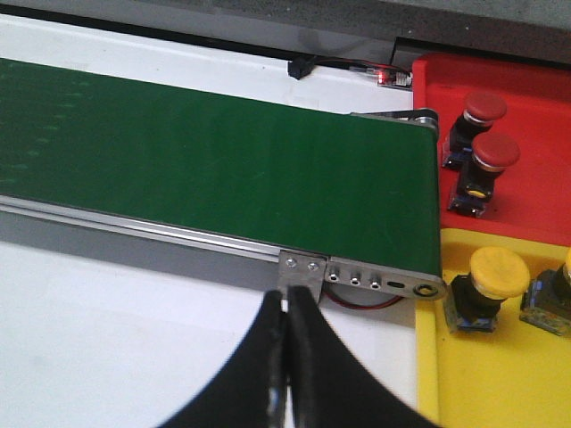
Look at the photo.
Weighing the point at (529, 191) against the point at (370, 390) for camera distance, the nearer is the point at (370, 390).
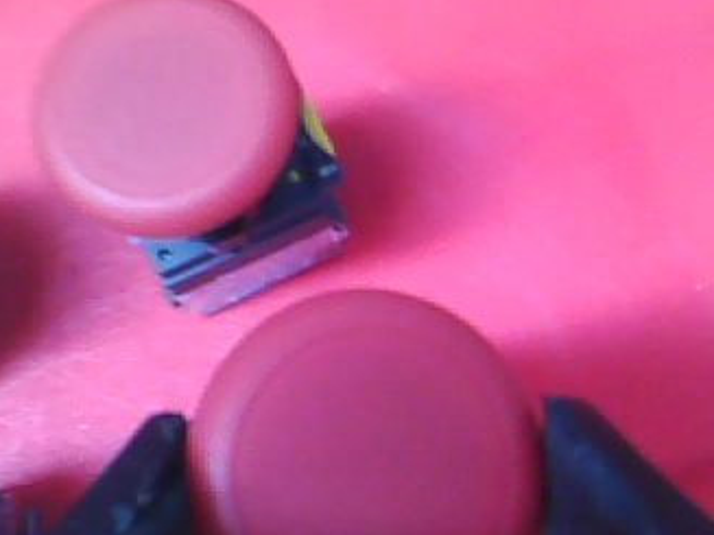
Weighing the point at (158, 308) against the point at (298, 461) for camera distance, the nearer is the point at (298, 461).
